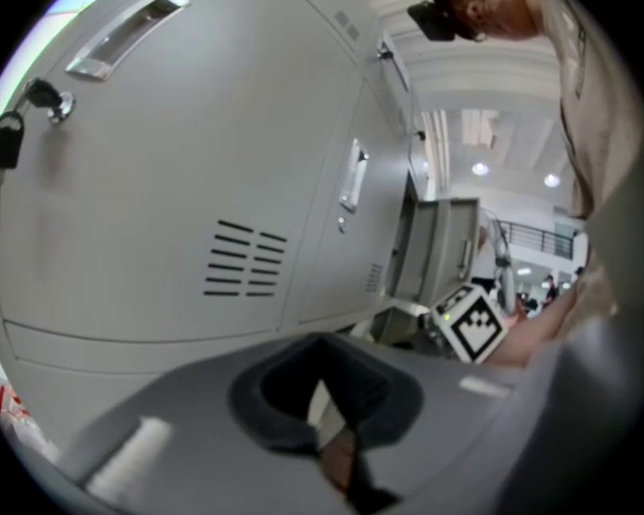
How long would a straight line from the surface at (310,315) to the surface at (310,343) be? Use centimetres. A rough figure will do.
12 cm
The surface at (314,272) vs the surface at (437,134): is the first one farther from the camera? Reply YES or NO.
NO
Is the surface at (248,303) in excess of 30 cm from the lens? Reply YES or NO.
NO
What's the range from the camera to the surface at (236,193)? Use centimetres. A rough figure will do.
11 cm
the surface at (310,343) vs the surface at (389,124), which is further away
The surface at (389,124)
